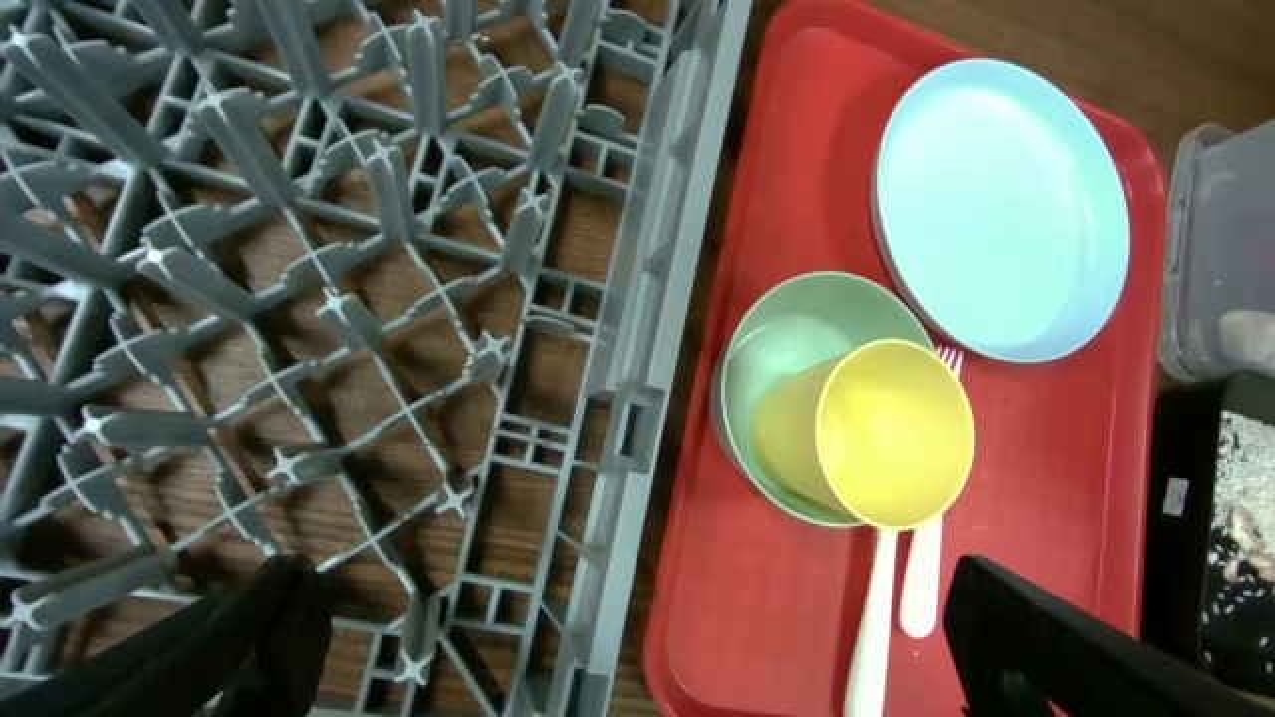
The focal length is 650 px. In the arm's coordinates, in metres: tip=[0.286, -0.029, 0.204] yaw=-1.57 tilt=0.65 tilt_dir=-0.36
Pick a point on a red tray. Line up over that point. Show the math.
Red tray: at (764, 574)
Going straight down, the gripper lands at: (514, 495)
Gap right in the picture ~ 0.128 m
Gap up in the picture ~ -0.041 m
Picture right, in the arm's axes = (cos(yaw), sin(yaw)) = (cos(-1.57), sin(-1.57)) = (0.001, -1.000)
Picture up, in the arm's axes = (-sin(yaw), cos(yaw)) = (1.000, 0.001)
Move = gap right * picture right + gap up * picture up = 0.128 * (0.001, -1.000) + (-0.041) * (1.000, 0.001) = (-0.041, -0.128) m
New position = tip + move = (0.286, -0.029) + (-0.041, -0.128) = (0.245, -0.157) m
Length of the move = sqrt((-0.041)**2 + (-0.128)**2) = 0.134 m
Already lined up (within 0.02 m)? 0.134 >= 0.02, so no
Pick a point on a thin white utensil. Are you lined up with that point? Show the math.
Thin white utensil: at (919, 604)
Going straight down, the gripper lands at: (514, 495)
Gap right in the picture ~ 0.216 m
Gap up in the picture ~ -0.059 m
Picture right, in the arm's axes = (cos(yaw), sin(yaw)) = (cos(-1.57), sin(-1.57)) = (0.001, -1.000)
Picture up, in the arm's axes = (-sin(yaw), cos(yaw)) = (1.000, 0.001)
Move = gap right * picture right + gap up * picture up = 0.216 * (0.001, -1.000) + (-0.059) * (1.000, 0.001) = (-0.059, -0.216) m
New position = tip + move = (0.286, -0.029) + (-0.059, -0.216) = (0.227, -0.245) m
Length of the move = sqrt((-0.059)**2 + (-0.216)**2) = 0.224 m
Lined up (within 0.02 m)? 0.224 >= 0.02, so no
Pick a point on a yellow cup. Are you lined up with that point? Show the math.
Yellow cup: at (865, 421)
Going straight down, the gripper lands at: (514, 495)
Gap right in the picture ~ 0.167 m
Gap up in the picture ~ 0.037 m
Picture right, in the arm's axes = (cos(yaw), sin(yaw)) = (cos(-1.57), sin(-1.57)) = (0.001, -1.000)
Picture up, in the arm's axes = (-sin(yaw), cos(yaw)) = (1.000, 0.001)
Move = gap right * picture right + gap up * picture up = 0.167 * (0.001, -1.000) + 0.037 * (1.000, 0.001) = (0.037, -0.167) m
New position = tip + move = (0.286, -0.029) + (0.037, -0.167) = (0.323, -0.196) m
Length of the move = sqrt(0.037**2 + (-0.167)**2) = 0.171 m
Lined up (within 0.02 m)? 0.171 >= 0.02, so no
